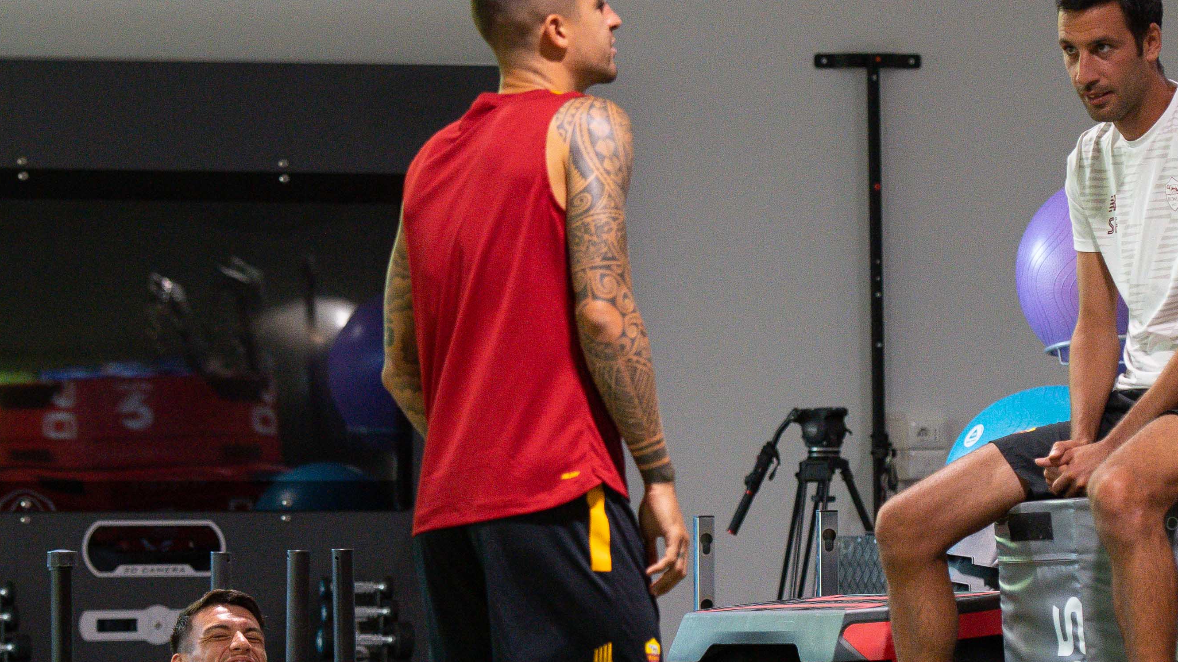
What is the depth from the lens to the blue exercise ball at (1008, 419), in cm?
1029.7
